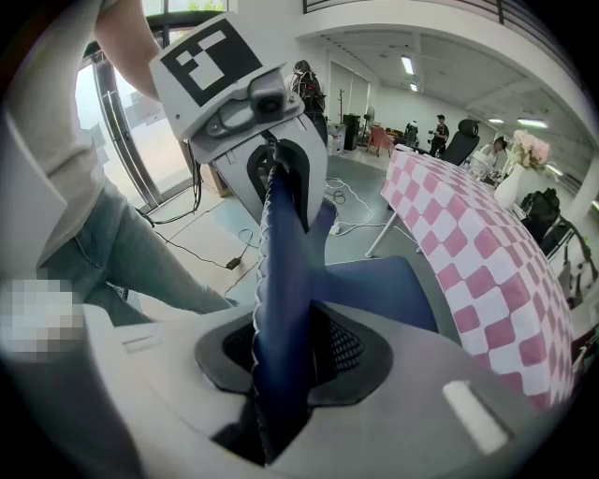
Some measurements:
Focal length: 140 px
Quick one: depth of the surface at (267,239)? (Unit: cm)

10.1 cm

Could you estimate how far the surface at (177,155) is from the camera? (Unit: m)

1.584 m

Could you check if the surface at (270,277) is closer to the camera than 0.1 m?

yes

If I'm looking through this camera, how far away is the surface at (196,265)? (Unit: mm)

956 mm

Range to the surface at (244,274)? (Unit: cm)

92.6 cm

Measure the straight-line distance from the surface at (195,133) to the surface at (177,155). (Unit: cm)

256.2 cm

